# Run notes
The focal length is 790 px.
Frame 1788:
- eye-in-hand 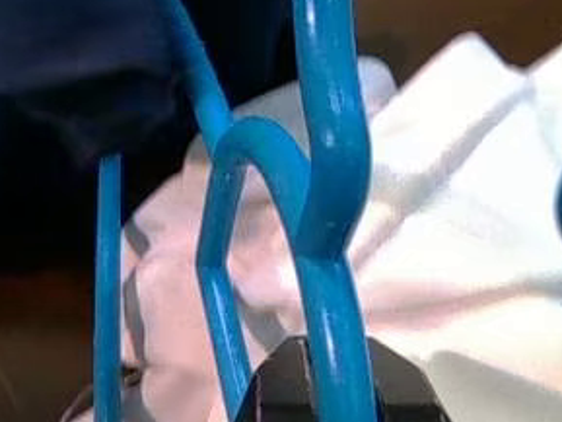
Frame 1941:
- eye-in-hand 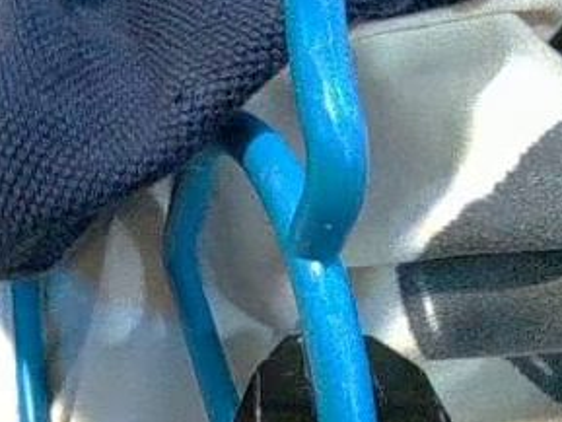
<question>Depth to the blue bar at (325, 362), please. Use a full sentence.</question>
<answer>Seen from the camera, the blue bar at (325, 362) lies at a depth of 7.7 cm.</answer>
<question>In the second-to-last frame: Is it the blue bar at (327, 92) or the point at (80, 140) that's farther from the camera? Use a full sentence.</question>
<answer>When the blue bar at (327, 92) and the point at (80, 140) are compared by camera distance, the farther is the point at (80, 140).</answer>
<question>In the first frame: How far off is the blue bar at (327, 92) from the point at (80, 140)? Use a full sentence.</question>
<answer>Going straight from the point at (80, 140) to the blue bar at (327, 92) covers 14.0 cm.</answer>
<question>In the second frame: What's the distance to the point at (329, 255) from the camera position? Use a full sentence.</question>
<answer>The z-distance from the camera to the point at (329, 255) is 8.0 cm.</answer>
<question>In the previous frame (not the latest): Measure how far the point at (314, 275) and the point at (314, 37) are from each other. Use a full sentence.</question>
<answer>The distance of the point at (314, 275) from the point at (314, 37) is about 2.5 cm.</answer>
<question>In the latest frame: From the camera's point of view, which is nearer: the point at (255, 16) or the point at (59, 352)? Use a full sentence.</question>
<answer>Of the point at (59, 352) and the point at (255, 16), the one nearer the lens is the point at (255, 16).</answer>
